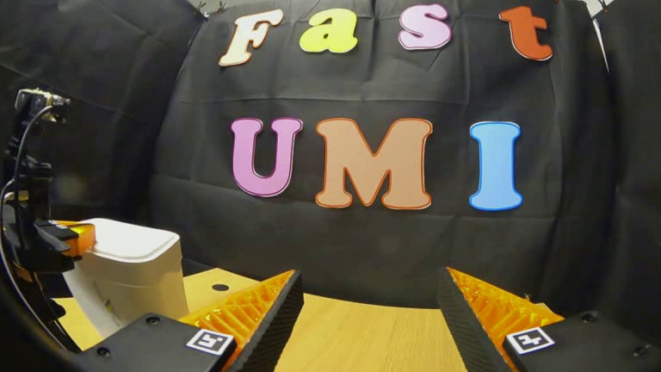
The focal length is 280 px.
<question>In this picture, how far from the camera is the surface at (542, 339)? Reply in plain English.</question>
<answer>It's 6.0 centimetres away.</answer>
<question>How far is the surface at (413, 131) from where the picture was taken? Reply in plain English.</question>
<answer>80.5 centimetres from the camera.</answer>
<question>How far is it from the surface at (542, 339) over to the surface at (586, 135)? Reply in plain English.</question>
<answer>Approximately 91.9 centimetres.</answer>
